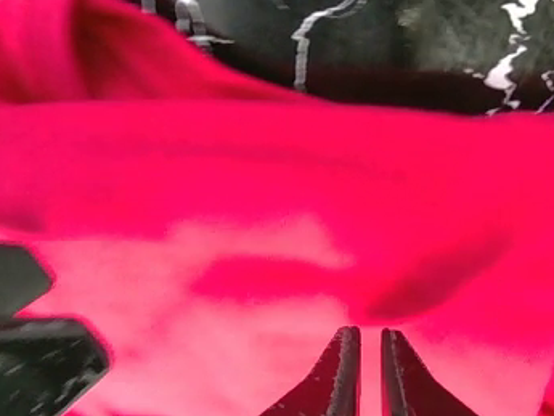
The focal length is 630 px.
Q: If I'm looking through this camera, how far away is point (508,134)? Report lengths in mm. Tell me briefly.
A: The camera is 123mm from point (508,134).
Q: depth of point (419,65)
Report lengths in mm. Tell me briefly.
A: I'd estimate 154mm.
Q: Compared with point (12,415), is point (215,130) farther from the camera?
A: yes
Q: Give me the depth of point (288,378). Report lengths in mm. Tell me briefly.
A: About 169mm.
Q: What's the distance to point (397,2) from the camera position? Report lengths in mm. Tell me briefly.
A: Around 151mm.
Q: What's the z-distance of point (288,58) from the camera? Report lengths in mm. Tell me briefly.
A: The camera is 171mm from point (288,58).
